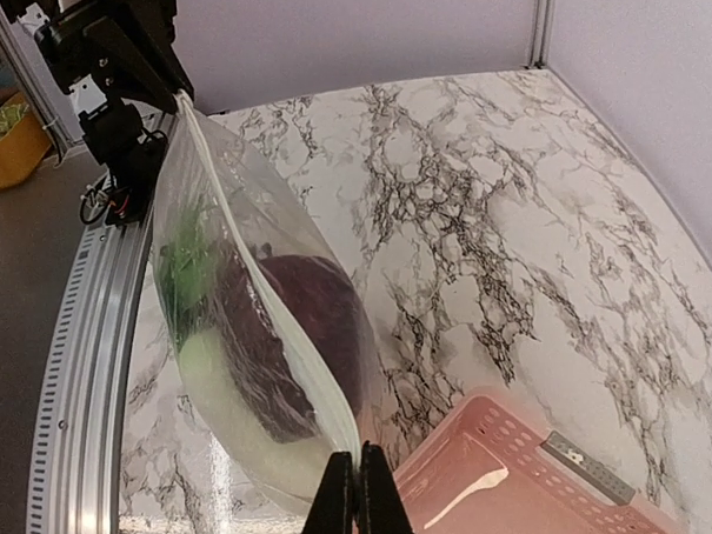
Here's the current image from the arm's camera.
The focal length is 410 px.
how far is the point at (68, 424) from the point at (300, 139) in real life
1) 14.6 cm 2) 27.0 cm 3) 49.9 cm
3) 49.9 cm
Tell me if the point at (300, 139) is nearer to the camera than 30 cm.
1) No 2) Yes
1) No
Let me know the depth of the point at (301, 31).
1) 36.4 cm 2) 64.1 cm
2) 64.1 cm
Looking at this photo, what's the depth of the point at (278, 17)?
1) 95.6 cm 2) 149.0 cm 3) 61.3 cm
3) 61.3 cm
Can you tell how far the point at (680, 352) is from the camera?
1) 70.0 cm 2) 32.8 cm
2) 32.8 cm
